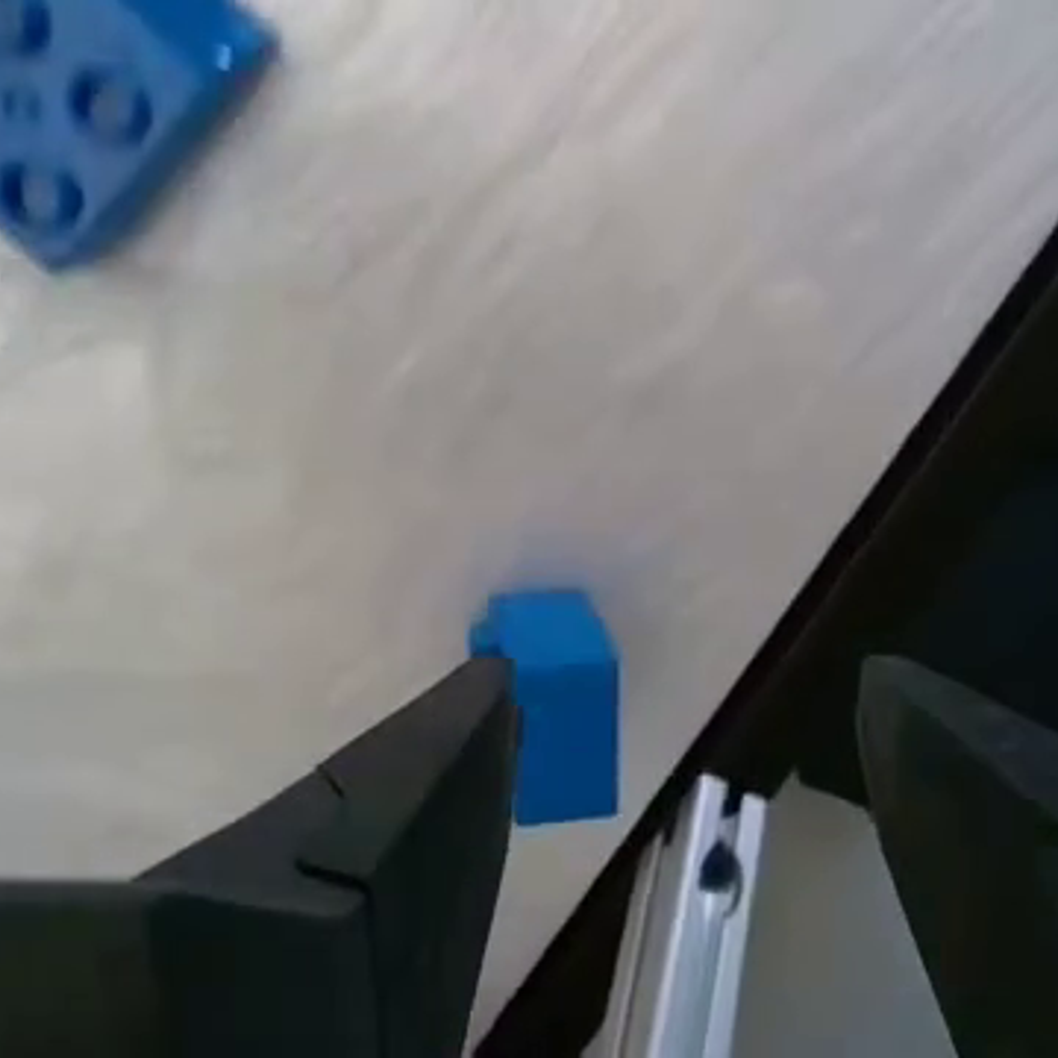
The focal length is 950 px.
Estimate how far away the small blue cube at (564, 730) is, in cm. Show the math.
Actual size: about 4.3 cm
Edges: (527, 589), (587, 817)
Apparent size = sqrt((587 - 527)^2 + (817 - 589)^2) = 236 px
Depth = focal length * actual size / apparent size = 950 * 4.3 / 236 = 17.3 cm
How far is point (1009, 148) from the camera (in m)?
0.177
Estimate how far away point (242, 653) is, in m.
0.180
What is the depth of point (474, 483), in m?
0.178
